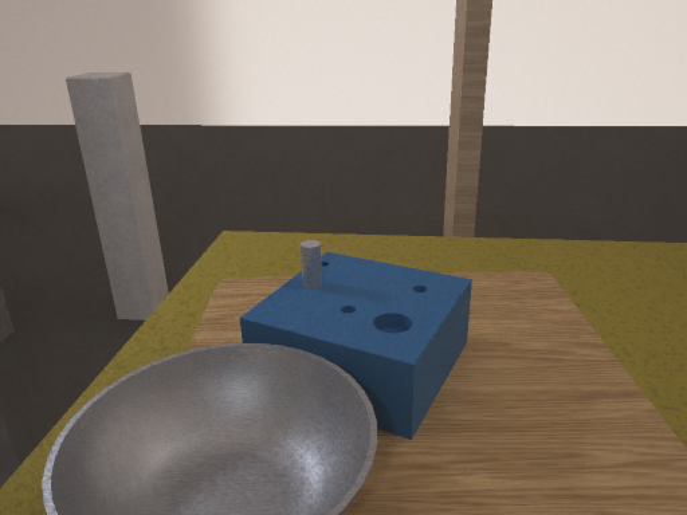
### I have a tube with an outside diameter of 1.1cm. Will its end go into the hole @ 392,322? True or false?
True

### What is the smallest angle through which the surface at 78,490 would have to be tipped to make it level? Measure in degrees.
61

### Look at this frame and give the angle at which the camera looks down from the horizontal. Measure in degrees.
24

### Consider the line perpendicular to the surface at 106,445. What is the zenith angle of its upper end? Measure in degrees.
56

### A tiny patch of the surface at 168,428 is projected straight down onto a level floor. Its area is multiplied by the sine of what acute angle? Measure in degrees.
46

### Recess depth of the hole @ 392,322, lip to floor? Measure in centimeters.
1.0

